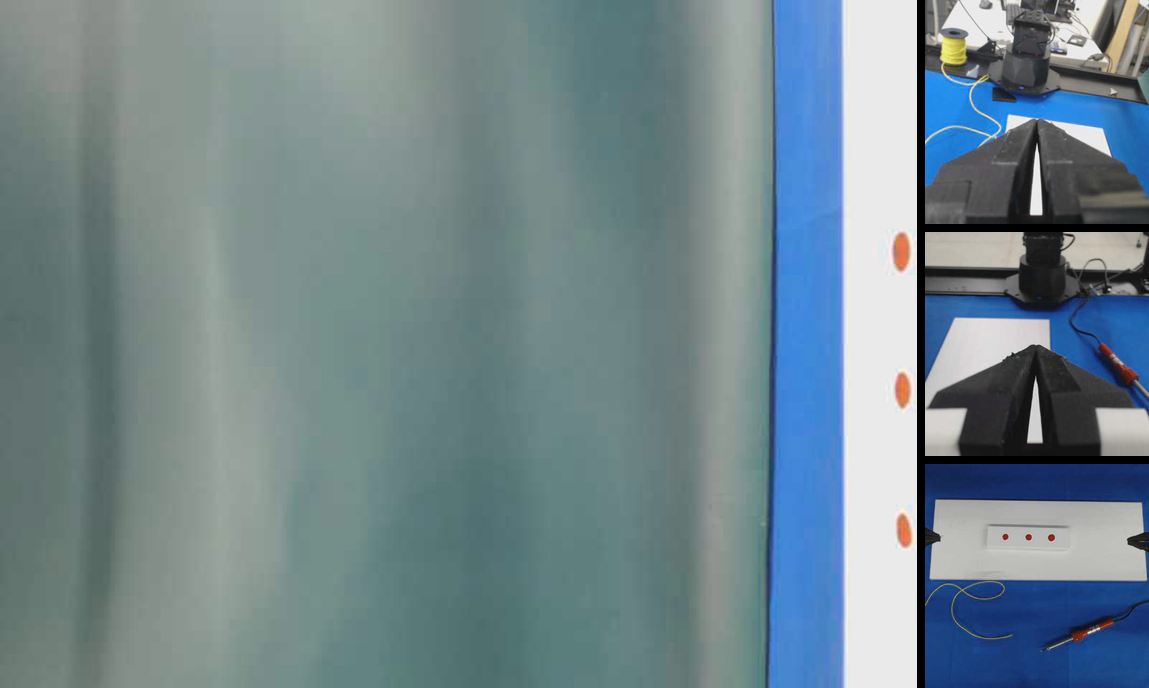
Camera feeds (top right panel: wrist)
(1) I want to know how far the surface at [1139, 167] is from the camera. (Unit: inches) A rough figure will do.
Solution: Approximately 23 in.
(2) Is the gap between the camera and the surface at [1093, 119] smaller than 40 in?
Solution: Yes.
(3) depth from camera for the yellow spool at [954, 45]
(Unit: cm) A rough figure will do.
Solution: Around 82 cm.
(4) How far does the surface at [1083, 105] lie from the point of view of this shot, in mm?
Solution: The camera is 781 mm from the surface at [1083, 105].
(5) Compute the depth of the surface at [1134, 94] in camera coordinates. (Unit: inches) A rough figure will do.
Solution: Approximately 35 in.
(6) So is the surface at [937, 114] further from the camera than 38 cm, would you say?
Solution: Yes.
